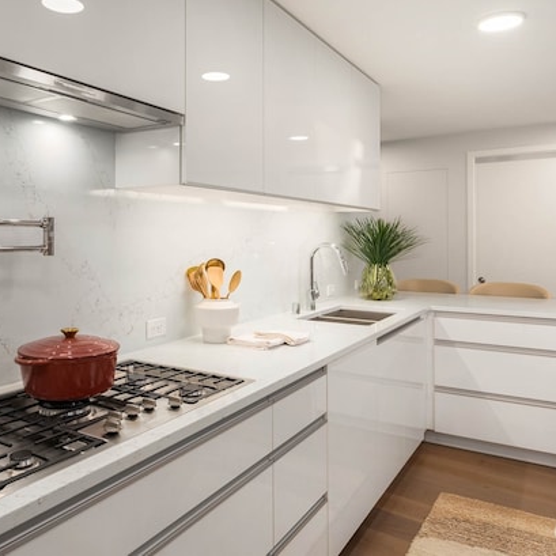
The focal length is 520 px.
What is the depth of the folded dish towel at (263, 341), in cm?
219.5
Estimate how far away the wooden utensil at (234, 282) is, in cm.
239.5
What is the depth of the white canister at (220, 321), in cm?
218.8
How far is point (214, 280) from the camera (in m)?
2.32
